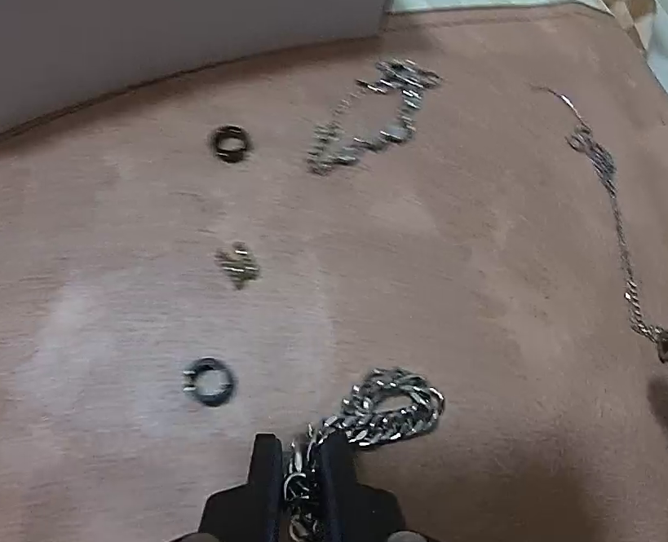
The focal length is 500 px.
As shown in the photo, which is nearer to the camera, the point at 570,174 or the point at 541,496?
the point at 541,496

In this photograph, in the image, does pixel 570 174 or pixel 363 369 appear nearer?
pixel 363 369

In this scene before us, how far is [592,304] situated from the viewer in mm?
164

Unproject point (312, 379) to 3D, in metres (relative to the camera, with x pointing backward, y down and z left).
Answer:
(-0.143, 0.032, 0.006)

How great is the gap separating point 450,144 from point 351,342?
86 millimetres

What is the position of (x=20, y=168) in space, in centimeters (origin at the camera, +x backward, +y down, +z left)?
(-16.1, -4.2, 11.8)

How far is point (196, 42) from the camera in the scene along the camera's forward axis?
0.172 meters

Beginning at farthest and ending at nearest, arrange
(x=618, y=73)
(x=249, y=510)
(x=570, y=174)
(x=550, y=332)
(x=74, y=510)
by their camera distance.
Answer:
1. (x=618, y=73)
2. (x=570, y=174)
3. (x=550, y=332)
4. (x=74, y=510)
5. (x=249, y=510)

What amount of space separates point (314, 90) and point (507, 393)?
0.129 metres

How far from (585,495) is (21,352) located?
0.189 meters

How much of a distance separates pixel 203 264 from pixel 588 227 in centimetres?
14.2

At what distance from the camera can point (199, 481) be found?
128 millimetres

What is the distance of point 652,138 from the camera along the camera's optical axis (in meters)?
0.204

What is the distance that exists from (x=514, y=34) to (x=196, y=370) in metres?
0.210

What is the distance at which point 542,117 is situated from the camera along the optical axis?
7.68 inches

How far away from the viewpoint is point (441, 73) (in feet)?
0.646

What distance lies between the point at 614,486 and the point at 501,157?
0.127 meters

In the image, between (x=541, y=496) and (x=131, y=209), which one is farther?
(x=131, y=209)

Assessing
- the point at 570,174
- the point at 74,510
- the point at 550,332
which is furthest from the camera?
the point at 570,174

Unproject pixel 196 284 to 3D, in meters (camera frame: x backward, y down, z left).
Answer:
(-0.151, 0.004, 0.042)

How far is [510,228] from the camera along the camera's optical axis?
6.72 inches

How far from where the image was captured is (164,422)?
0.134 meters

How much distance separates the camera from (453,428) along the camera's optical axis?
0.142 metres
